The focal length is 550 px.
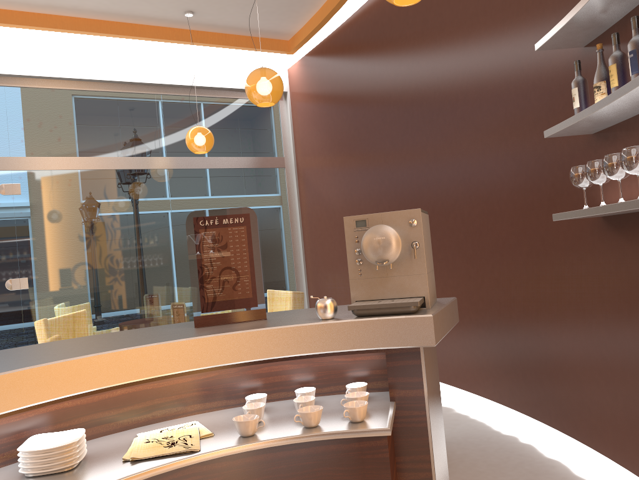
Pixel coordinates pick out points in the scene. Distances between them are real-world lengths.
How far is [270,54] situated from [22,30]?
108 inches

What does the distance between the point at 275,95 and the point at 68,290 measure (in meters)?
3.44

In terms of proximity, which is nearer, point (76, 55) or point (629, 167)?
point (629, 167)

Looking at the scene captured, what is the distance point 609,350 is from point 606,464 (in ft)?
2.44

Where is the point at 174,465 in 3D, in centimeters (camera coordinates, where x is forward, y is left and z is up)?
(143, 37, -58)

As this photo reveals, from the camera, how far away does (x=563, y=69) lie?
303 centimetres

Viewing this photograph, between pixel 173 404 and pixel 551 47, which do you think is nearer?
pixel 173 404

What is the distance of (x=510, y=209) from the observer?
3729 mm

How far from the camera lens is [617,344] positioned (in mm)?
2761

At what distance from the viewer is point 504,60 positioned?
12.0 ft

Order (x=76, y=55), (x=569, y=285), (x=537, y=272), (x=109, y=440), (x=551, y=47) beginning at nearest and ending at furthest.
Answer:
(x=109, y=440) < (x=551, y=47) < (x=569, y=285) < (x=537, y=272) < (x=76, y=55)

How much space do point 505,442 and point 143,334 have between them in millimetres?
2638

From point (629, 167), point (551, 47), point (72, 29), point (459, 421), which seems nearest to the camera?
point (629, 167)

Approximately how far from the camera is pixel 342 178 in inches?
247

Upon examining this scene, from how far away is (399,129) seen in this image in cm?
518

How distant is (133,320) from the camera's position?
6316 mm

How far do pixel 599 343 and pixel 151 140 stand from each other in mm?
5302

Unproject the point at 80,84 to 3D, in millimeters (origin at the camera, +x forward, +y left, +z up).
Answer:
(6208, 2685, 1740)

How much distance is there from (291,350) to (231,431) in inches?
12.0

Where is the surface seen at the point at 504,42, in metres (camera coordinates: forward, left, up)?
(3.63, -1.21, 1.30)

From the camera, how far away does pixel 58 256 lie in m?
6.00

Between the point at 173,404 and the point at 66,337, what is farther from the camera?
the point at 66,337

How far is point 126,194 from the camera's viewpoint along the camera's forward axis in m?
6.37
